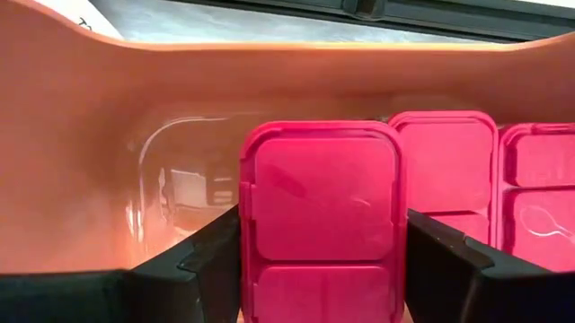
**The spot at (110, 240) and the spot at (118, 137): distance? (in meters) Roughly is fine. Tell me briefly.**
The estimated distance from the spot at (118, 137) to the spot at (110, 240) is 0.06 meters.

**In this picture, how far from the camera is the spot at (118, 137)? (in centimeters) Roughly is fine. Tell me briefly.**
Along the camera's viewing axis, the spot at (118, 137) is 15 centimeters out.

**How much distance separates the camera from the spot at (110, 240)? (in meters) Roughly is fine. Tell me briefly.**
The camera is separated from the spot at (110, 240) by 0.16 meters.

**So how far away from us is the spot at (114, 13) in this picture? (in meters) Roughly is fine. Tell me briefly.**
From where the picture was taken, the spot at (114, 13) is about 0.17 meters away.

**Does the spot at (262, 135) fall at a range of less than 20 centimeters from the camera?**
Yes

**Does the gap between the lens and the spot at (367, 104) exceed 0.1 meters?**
Yes

